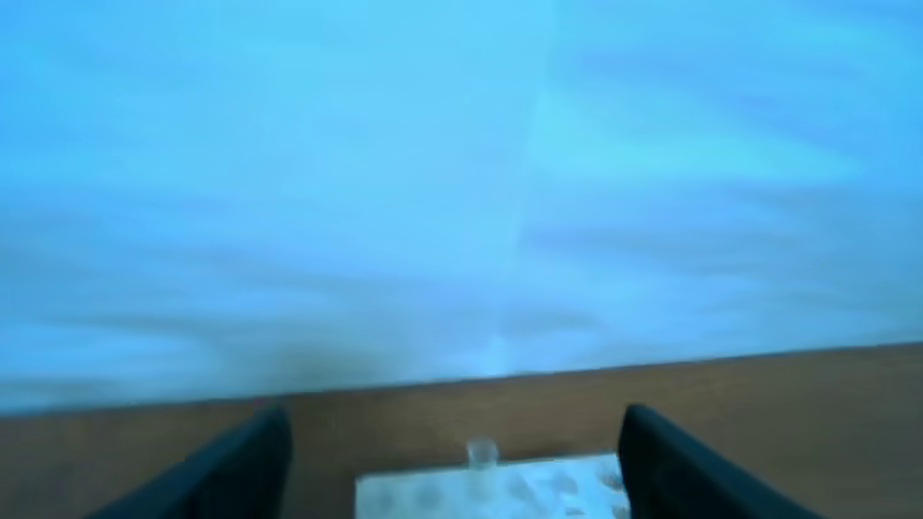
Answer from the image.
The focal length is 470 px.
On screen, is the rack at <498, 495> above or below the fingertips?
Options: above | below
below
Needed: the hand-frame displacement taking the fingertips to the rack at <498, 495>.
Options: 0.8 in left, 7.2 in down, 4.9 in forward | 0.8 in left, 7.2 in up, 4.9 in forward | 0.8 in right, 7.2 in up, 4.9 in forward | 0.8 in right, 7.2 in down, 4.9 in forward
0.8 in right, 7.2 in down, 4.9 in forward
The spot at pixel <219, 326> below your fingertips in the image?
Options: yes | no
no
